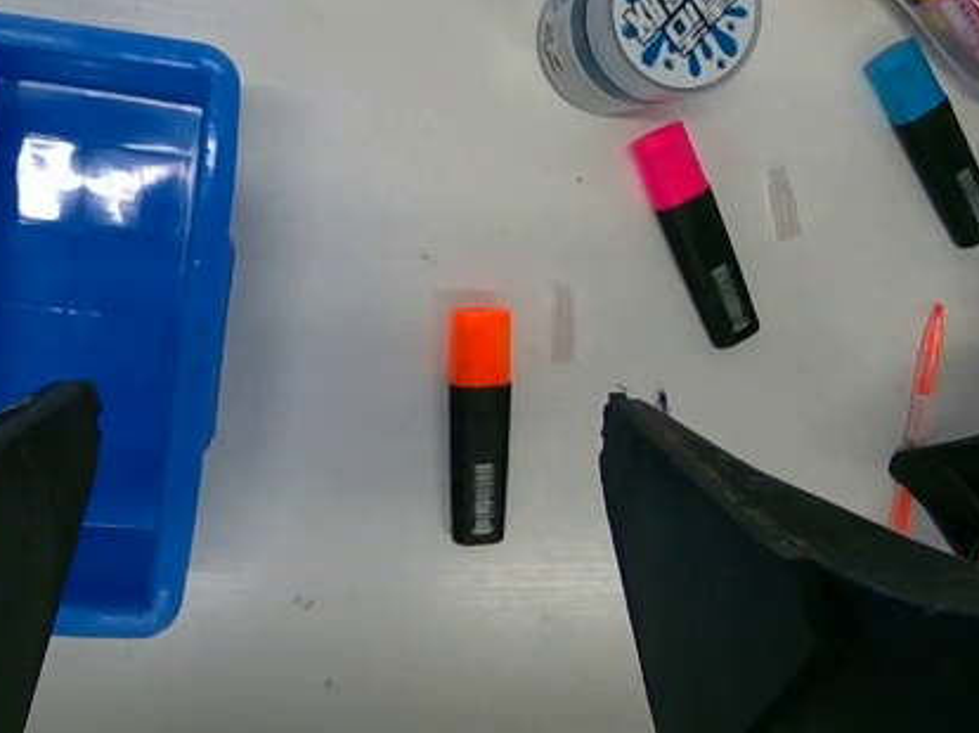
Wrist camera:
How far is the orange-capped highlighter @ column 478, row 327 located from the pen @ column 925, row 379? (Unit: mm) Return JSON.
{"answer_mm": 240}
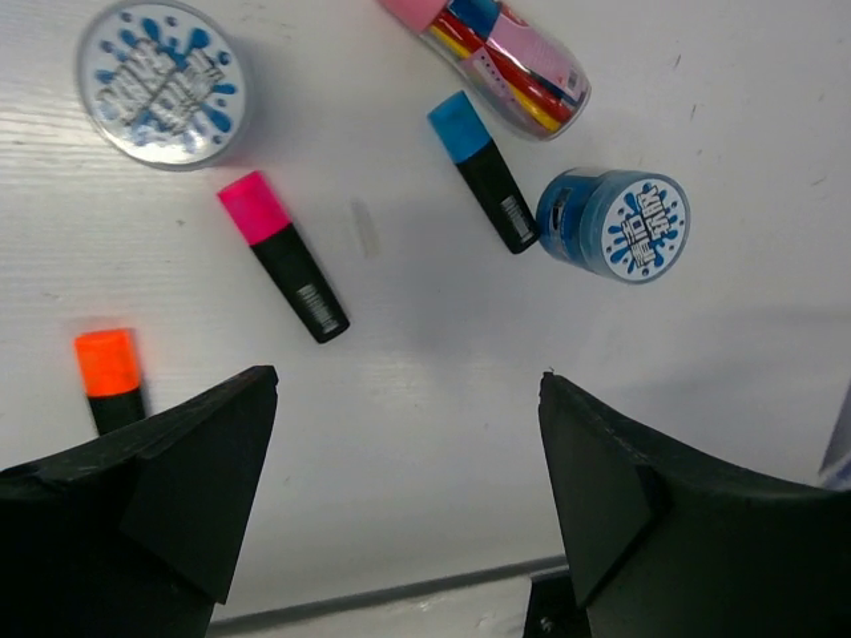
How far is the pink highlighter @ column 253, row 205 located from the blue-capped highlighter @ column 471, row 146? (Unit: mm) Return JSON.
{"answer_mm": 128}
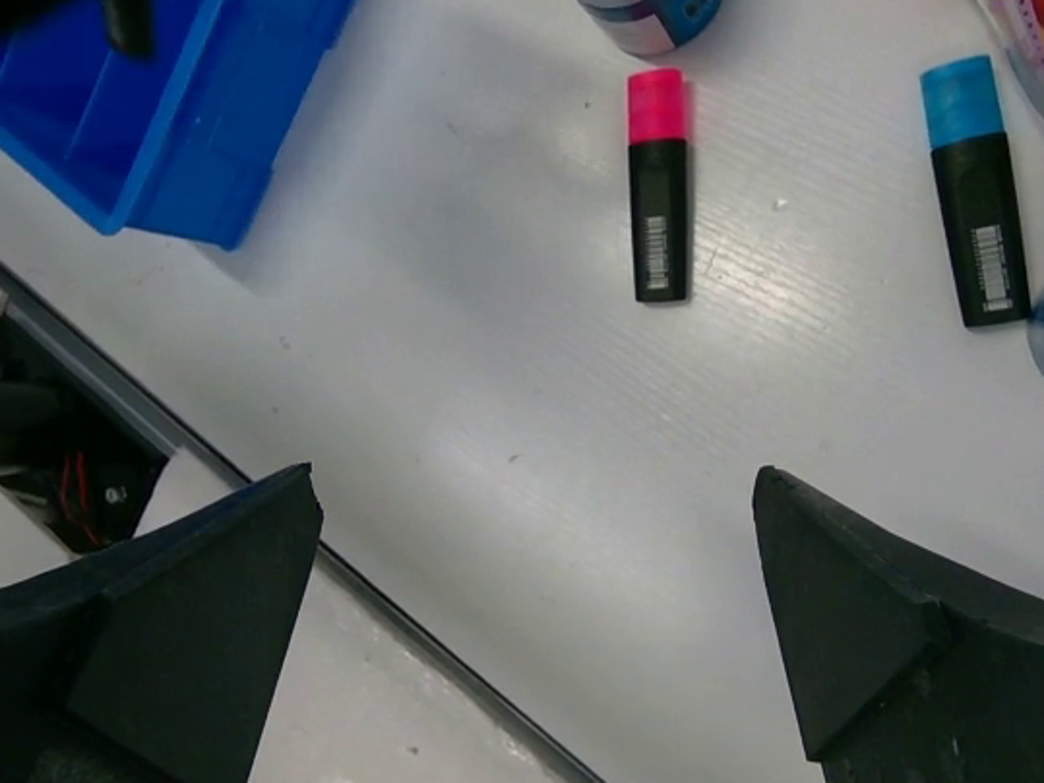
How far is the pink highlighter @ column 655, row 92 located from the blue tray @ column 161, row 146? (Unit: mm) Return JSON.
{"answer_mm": 246}
